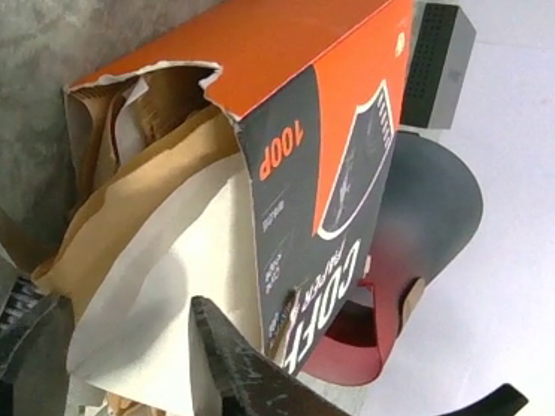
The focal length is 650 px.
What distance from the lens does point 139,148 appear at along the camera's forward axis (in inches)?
6.26

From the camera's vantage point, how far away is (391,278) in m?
0.342

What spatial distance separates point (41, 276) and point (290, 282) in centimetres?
7.7

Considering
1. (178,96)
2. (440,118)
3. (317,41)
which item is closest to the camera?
(178,96)

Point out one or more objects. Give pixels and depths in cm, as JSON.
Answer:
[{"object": "white paper filter", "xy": [166, 288], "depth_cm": 14.3}]

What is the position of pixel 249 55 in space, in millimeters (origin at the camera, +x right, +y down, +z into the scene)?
(-8, -39, 170)

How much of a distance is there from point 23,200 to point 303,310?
0.352 feet

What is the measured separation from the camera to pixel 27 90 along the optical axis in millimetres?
149

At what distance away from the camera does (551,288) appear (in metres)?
0.871

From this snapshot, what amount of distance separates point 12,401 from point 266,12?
15.9 centimetres

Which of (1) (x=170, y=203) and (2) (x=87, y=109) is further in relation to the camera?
(2) (x=87, y=109)

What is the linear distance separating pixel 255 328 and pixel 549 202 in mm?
772

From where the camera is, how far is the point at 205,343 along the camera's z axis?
108 mm

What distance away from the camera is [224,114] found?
14.5 cm

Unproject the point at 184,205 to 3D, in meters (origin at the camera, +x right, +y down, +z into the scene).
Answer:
(-0.021, -0.001, 0.142)

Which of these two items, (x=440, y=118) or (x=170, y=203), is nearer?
(x=170, y=203)

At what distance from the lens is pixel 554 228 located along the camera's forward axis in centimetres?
87.1

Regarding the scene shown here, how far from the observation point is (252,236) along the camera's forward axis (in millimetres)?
163
